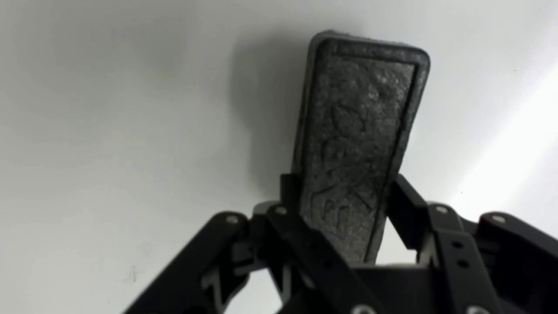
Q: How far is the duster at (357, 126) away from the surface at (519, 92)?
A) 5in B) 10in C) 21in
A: A
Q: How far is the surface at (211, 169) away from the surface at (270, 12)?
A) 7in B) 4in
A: B
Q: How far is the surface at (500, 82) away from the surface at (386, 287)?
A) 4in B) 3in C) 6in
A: C
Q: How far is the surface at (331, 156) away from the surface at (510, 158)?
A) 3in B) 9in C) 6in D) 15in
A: C
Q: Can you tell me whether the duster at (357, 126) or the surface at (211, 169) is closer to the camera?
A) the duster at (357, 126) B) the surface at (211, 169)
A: A
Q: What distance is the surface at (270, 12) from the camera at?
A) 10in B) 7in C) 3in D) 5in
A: B
